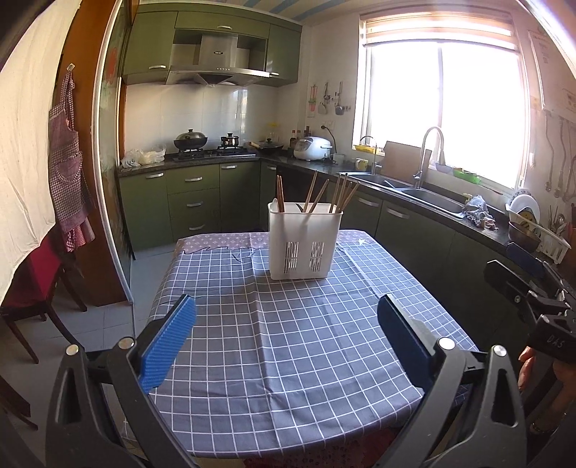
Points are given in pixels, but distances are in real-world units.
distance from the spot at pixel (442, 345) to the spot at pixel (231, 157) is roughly 6.4 ft
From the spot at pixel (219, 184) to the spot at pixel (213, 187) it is 0.2 ft.
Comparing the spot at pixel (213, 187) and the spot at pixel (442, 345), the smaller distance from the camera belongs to the spot at pixel (442, 345).
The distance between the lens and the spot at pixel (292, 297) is 1.4 ft.
